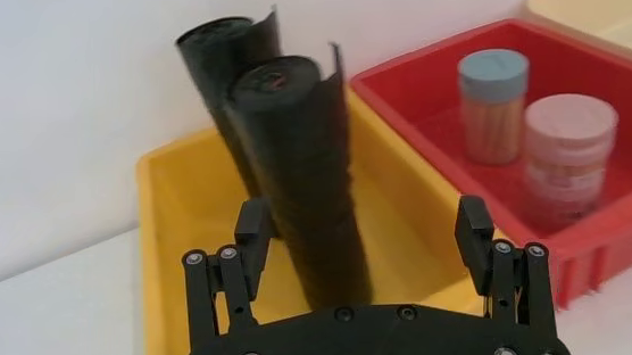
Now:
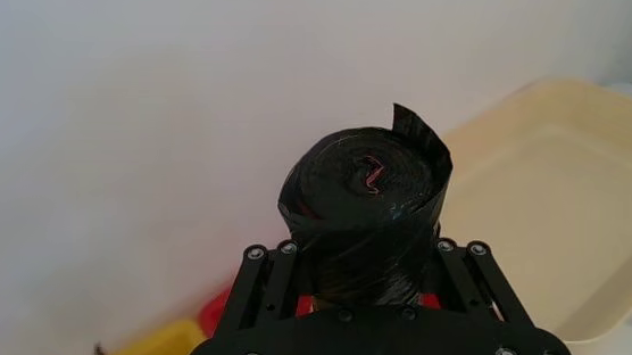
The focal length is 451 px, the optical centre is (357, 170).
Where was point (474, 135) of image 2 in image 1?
out of view
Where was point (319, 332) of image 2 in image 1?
on the gripper
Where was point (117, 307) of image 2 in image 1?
hidden
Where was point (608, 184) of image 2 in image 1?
out of view
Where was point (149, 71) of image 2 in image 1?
out of view
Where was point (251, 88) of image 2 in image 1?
out of view
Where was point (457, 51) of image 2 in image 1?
out of view
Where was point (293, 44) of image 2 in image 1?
out of view
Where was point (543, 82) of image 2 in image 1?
out of view
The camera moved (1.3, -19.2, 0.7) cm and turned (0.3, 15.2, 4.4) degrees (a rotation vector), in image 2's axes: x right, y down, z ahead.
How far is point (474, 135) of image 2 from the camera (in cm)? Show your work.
In image 1: out of view, so can't triangulate
Estimated depth ≈ 54.9 cm
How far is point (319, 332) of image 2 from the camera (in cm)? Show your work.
In image 1: it moves with the camera, so can't triangulate
Estimated depth ≈ 10.8 cm
